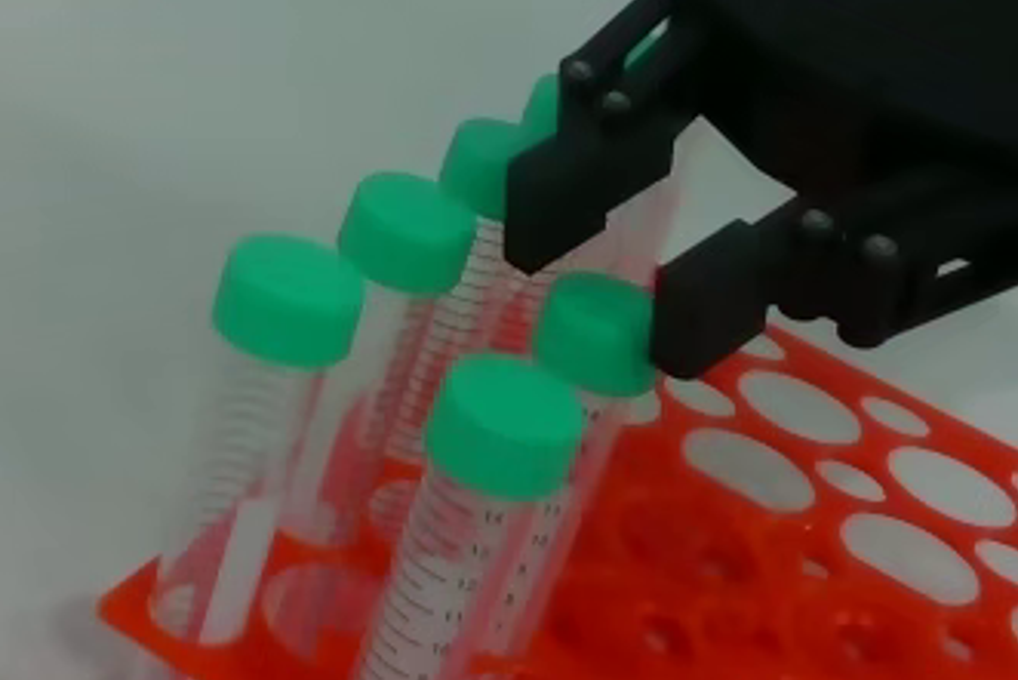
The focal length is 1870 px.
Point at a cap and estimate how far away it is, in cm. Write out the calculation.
Location: (598, 330)
Edges: (593, 272), (593, 395)
Size in the image = 395 - 272 = 123 px
Actual size ≈ 2.0 cm
Depth = focal length * actual size / size in the image = 1870 * 2.0 / 123 = 30.4 cm
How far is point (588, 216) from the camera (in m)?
0.327
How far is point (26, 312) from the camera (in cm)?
45.6
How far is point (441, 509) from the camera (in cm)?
26.1
